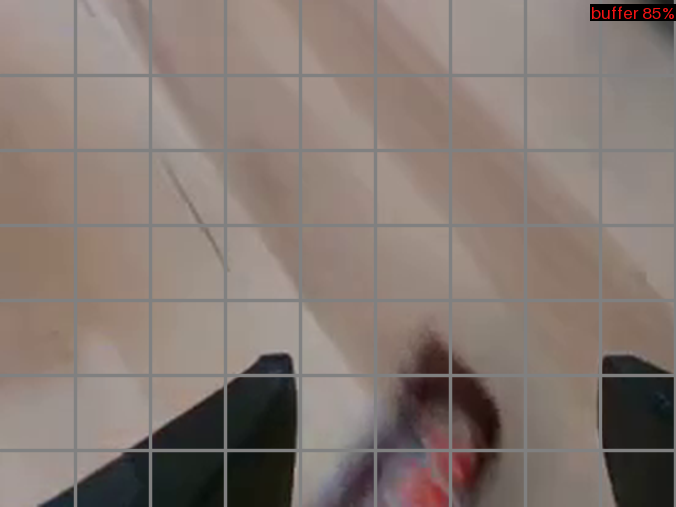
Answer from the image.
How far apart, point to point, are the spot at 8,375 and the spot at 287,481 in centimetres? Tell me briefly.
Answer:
Around 13.4 cm, point to point.
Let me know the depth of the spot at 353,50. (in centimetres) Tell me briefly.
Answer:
24.3 cm or so.
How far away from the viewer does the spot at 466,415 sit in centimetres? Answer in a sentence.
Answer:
It's about 18.4 cm away.
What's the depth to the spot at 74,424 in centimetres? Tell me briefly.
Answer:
About 20.0 cm.
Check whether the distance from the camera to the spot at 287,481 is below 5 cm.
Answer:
Nope.
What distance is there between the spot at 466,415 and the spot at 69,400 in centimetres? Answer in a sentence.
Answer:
It's about 9.9 cm.
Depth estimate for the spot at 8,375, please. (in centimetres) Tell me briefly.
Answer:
About 20.6 cm from the camera.
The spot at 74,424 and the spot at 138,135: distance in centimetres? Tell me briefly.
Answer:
Best guess: 8.4 cm.
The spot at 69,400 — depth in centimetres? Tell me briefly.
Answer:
Somewhere near 20.3 cm.
